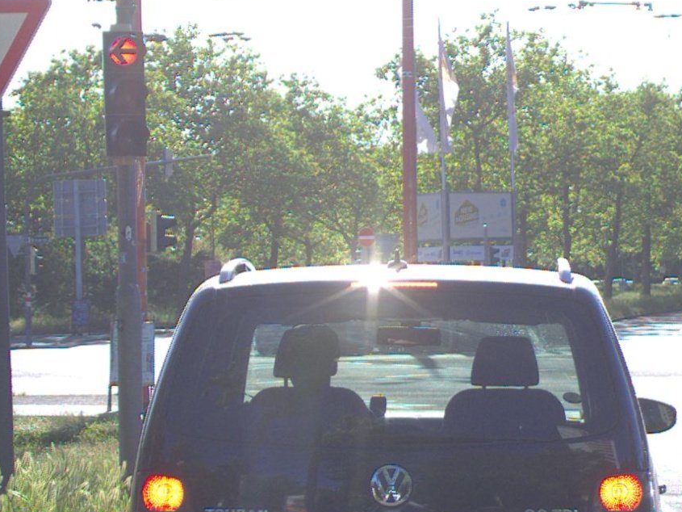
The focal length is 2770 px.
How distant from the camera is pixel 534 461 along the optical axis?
7917 millimetres

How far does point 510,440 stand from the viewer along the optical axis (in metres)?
8.00

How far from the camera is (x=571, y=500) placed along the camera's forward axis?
7.95 metres

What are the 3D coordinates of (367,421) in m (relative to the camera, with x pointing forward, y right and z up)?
(9.78, 0.09, -0.58)

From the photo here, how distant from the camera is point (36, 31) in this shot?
1466 centimetres

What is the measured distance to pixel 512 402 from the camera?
8039 millimetres

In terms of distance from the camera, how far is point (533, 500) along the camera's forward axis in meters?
7.93

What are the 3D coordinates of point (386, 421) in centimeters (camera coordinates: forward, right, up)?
(978, 16, -58)

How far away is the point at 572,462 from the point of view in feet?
26.2

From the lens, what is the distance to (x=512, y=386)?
8.09 metres

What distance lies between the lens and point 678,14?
38.5 m
